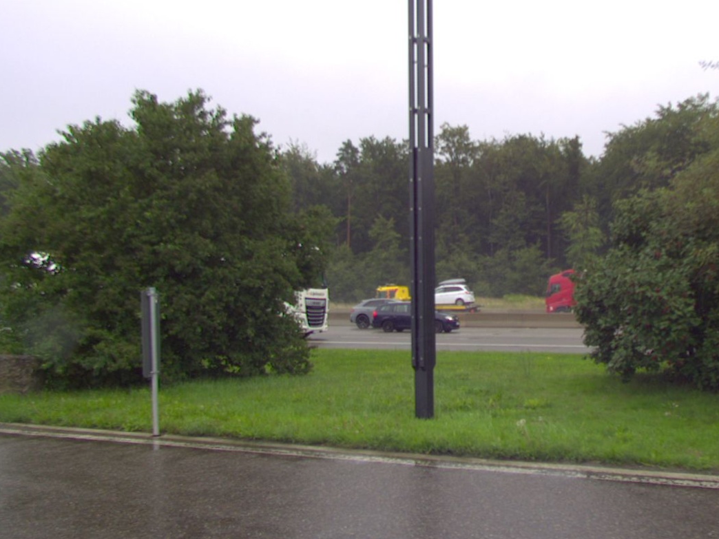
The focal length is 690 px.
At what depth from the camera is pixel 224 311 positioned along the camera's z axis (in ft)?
42.2

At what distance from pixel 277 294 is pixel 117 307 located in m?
2.73

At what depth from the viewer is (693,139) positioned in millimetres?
9656

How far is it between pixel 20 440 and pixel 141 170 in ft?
15.2

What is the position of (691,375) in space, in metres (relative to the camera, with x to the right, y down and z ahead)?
(5.10, 1.59, 9.94)

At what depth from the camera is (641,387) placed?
983 cm

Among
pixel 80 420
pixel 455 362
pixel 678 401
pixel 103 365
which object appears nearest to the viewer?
pixel 678 401

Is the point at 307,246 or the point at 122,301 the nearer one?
the point at 122,301

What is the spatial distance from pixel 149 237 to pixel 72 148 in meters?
1.92

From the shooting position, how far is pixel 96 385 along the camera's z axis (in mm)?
12834

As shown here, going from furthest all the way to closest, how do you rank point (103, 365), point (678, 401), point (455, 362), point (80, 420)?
point (455, 362), point (103, 365), point (80, 420), point (678, 401)

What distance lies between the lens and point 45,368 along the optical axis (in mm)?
11620

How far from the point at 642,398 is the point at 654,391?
1.42 feet

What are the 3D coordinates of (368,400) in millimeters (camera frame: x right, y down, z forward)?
(146, 1856, 9963)

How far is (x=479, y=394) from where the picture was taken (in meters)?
10.1

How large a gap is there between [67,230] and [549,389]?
8.23 metres

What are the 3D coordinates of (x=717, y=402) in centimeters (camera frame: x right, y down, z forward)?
(455, 164, 814)

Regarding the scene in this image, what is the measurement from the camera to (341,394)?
10.9 metres

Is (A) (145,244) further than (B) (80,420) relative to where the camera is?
Yes

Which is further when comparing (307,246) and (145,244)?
(307,246)

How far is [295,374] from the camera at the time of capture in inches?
567

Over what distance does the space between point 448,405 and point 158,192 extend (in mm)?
6253

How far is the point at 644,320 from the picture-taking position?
9.71m
